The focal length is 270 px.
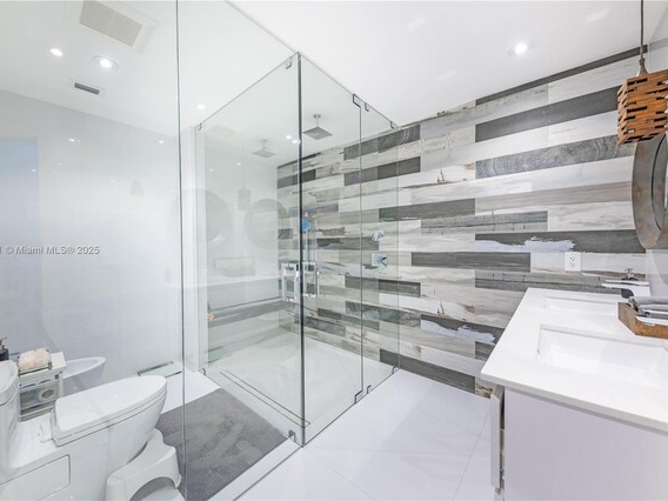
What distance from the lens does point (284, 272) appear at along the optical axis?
2.47m

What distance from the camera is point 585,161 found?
183 cm

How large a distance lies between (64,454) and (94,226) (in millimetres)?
1153

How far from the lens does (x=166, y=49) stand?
1622 mm

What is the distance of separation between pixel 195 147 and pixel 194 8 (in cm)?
101

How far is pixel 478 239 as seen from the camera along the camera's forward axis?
2237mm

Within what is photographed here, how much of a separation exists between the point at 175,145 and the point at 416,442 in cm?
274

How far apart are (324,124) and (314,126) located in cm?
9

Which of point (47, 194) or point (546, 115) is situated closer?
point (47, 194)

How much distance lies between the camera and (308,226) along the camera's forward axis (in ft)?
8.68

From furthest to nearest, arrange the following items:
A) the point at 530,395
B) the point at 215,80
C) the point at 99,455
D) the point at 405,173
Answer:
the point at 405,173
the point at 215,80
the point at 99,455
the point at 530,395

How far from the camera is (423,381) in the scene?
8.19 ft

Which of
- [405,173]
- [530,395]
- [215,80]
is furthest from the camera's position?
[405,173]

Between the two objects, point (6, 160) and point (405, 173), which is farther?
point (405, 173)

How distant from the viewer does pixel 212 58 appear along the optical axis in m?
1.74

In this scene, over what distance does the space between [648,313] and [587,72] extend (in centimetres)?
167

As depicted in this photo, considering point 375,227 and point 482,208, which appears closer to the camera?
point 482,208

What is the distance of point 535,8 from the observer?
1.41 metres

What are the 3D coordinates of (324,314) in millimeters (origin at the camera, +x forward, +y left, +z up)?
(3072, 123, -729)

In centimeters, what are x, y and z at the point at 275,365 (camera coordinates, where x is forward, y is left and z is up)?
(234, 52, -100)

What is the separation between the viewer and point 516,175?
6.77 feet

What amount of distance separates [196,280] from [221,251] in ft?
1.13

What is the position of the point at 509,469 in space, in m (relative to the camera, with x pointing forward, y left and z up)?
(0.75, -0.47, -0.59)
